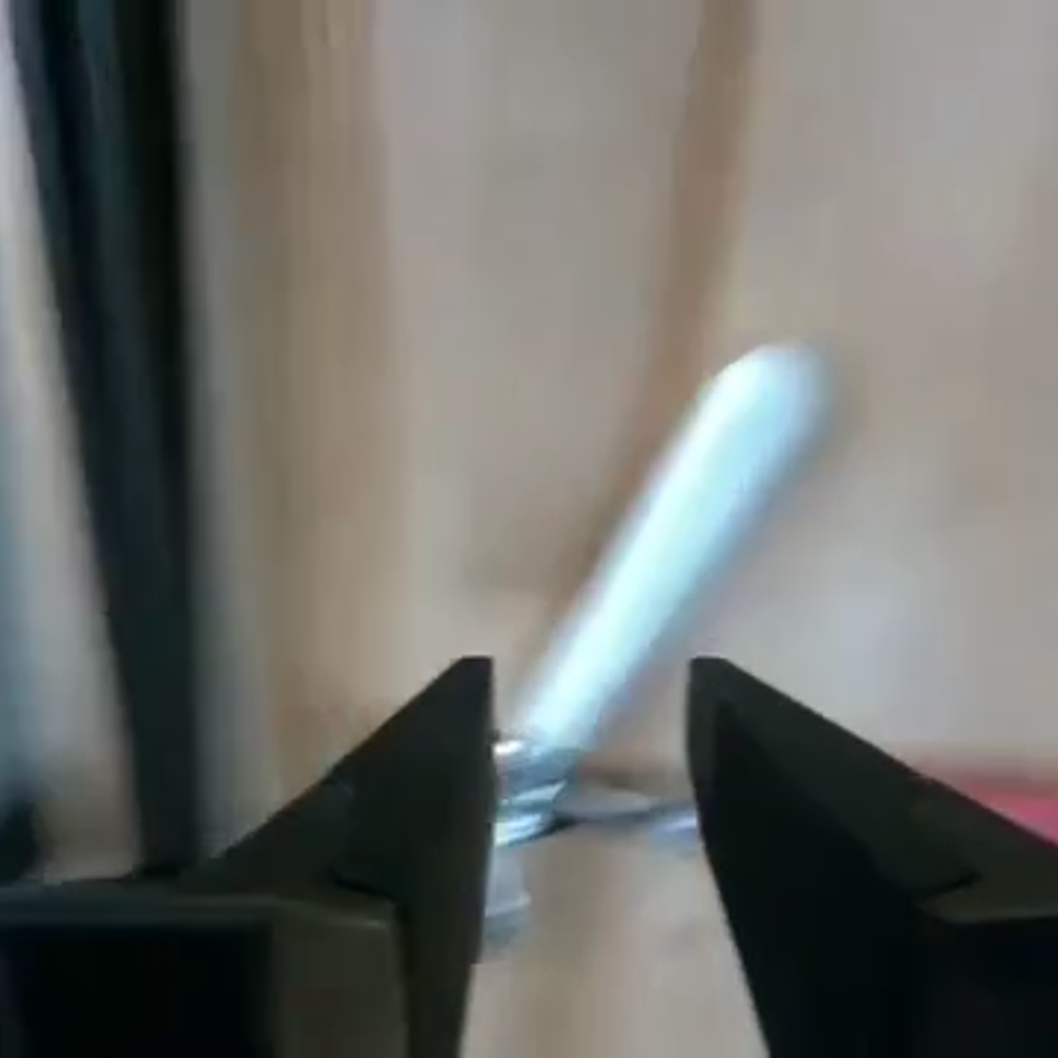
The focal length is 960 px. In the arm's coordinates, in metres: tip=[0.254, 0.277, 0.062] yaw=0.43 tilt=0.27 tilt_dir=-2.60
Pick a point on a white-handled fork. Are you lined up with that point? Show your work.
White-handled fork: at (686, 515)
Where the gripper would land: (666, 528)
Error right in the picture ≈ 0.003 m
Error up in the picture ≈ 0.002 m
Picture right, in the arm's axes = (cos(yaw), sin(yaw)) = (cos(0.43), sin(0.43)) = (0.909, 0.417)
Picture up, in the arm's axes = (-sin(yaw), cos(yaw)) = (-0.417, 0.909)
Move = error right × picture right + error up × picture up = 0.003 × (0.909, 0.417) + 0.002 × (-0.417, 0.909) = (0.002, 0.003) m
Goal = tip + move = (0.254, 0.277) + (0.002, 0.003) = (0.256, 0.280) m
Length of the move = √(0.002² + 0.003²) = 0.004 m
Lined up (within 0.02 m)? 0.004 < 0.02, so yes
